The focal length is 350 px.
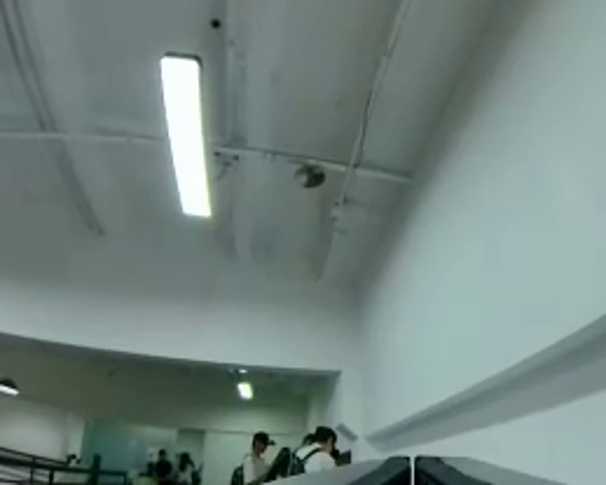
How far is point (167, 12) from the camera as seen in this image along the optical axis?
204.5 centimetres

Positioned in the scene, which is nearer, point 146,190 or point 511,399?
point 511,399

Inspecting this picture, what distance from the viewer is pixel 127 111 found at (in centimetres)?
266.9

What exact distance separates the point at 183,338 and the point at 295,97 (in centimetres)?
228.8

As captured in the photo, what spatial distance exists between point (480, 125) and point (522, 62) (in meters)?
0.364

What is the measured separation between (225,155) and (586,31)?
225.6 centimetres

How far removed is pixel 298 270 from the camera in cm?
377.8

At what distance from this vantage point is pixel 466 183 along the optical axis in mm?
1562

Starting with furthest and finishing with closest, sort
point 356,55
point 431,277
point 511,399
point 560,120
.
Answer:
1. point 356,55
2. point 431,277
3. point 511,399
4. point 560,120

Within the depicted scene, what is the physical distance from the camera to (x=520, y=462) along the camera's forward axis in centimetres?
101.9

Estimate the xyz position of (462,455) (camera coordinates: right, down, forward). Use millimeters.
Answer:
(748, 1078, 1451)

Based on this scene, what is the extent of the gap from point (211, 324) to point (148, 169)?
4.805 ft

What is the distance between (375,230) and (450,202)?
4.207ft

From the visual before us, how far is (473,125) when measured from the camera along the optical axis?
157.6cm

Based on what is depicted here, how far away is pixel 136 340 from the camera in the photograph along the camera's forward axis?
10.542 feet

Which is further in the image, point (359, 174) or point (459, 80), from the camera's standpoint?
point (359, 174)

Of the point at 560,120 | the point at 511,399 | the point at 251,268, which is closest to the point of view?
the point at 560,120

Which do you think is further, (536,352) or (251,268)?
(251,268)

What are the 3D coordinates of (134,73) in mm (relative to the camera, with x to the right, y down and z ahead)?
(-1204, -1159, 2414)

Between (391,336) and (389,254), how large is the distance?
674 mm

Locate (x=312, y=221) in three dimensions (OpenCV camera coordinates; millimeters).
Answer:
(79, -189, 3216)

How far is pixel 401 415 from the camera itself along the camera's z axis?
195.6 centimetres

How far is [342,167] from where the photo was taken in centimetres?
234.4
